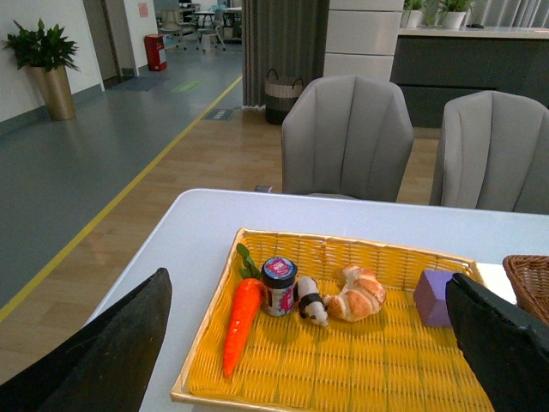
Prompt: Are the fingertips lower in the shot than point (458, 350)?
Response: no

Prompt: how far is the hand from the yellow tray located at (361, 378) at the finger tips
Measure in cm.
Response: about 38.3 centimeters

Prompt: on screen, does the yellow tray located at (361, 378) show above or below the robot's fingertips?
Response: below

